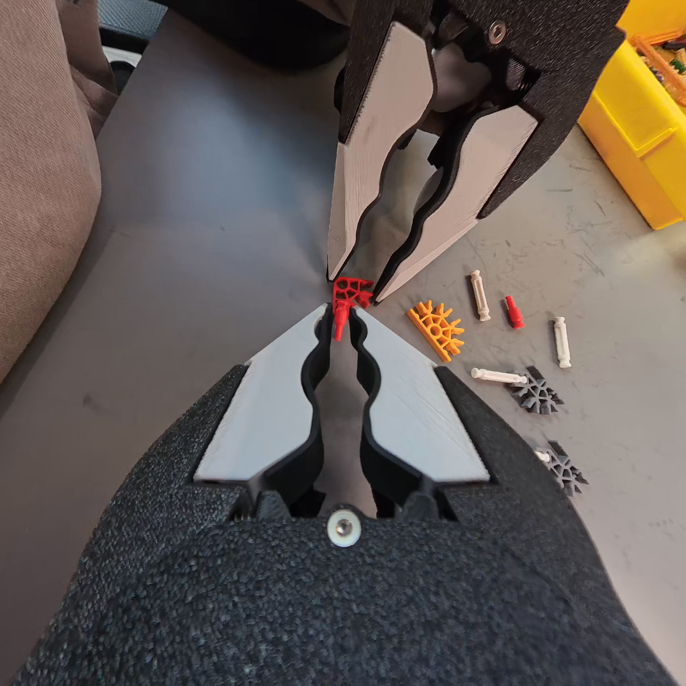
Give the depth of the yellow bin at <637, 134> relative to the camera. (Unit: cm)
21.4 cm.
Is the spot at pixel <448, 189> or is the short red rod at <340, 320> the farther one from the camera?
The short red rod at <340, 320>.
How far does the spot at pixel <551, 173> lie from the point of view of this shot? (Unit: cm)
23.4 cm.
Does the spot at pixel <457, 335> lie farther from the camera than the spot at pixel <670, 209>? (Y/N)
N.
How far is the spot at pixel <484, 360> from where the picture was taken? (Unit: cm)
18.0 cm.
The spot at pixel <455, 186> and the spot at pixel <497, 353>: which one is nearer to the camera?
The spot at pixel <455, 186>.
